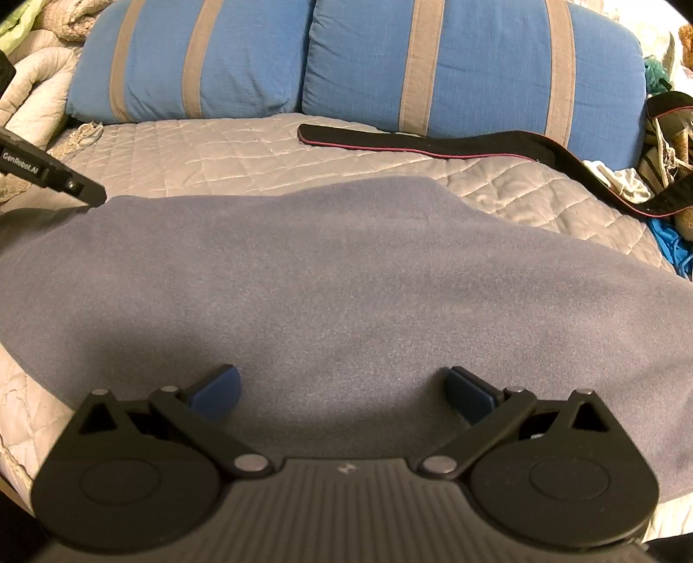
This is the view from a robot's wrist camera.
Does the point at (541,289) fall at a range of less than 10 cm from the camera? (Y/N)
N.
